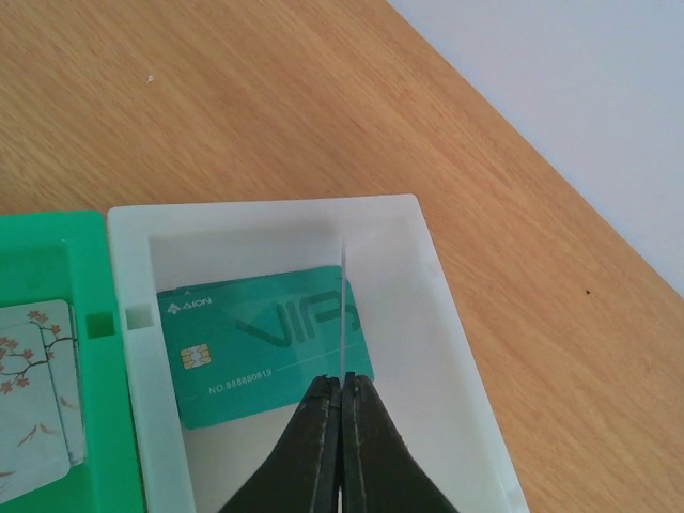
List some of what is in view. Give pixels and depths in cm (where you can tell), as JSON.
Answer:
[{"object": "thin credit card", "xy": [343, 310], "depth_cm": 20.3}, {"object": "teal credit card", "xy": [261, 342], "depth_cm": 18.5}, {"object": "blossom-print card", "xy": [32, 395], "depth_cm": 14.0}, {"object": "clear box", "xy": [449, 321]}]

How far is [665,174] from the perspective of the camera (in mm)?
343

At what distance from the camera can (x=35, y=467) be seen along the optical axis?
13.4 cm

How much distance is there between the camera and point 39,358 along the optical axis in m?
0.145

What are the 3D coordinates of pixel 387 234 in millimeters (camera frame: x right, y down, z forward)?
(22, -8, 186)

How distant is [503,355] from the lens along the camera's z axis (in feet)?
0.903

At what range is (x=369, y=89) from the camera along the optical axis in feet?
1.036

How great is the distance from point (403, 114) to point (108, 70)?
7.88 inches

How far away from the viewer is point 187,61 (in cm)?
25.3

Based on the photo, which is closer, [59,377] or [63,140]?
[59,377]

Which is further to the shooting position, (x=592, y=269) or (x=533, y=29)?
(x=592, y=269)

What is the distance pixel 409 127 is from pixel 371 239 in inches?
6.27

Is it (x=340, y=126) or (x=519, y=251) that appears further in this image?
(x=519, y=251)

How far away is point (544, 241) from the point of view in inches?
13.38

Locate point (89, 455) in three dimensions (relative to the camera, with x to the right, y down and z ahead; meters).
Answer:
(-0.061, 0.050, 0.102)

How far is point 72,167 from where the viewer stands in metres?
0.200

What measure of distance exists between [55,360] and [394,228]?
0.454 feet

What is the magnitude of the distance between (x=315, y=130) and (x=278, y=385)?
0.168m
